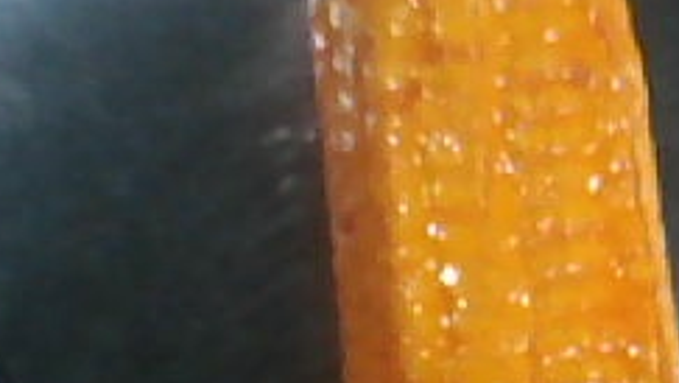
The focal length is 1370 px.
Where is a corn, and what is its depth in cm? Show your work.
Position in the image: (507, 255)
Edge pixels: (333, 283), (663, 246)
Apparent size = √((663 - 333)² + (283 - 246)²) = 332 px
Real size ≈ 3.8 cm
Depth = focal length · real size / apparent size = 1370 · 3.8 / 332 = 15.7 cm
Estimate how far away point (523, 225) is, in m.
0.147
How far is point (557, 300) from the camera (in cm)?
14.6
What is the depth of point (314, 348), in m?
0.180
